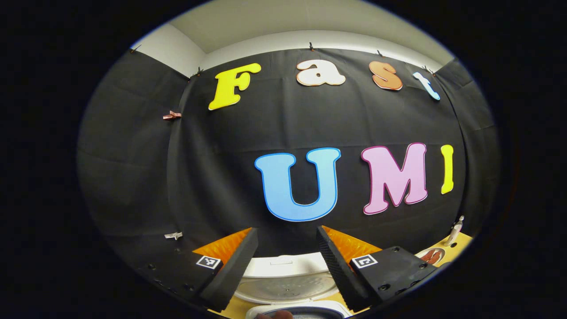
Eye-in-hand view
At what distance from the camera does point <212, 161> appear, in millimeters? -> 576 mm.
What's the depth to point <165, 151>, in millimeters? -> 564 mm.
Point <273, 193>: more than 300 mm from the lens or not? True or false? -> True.
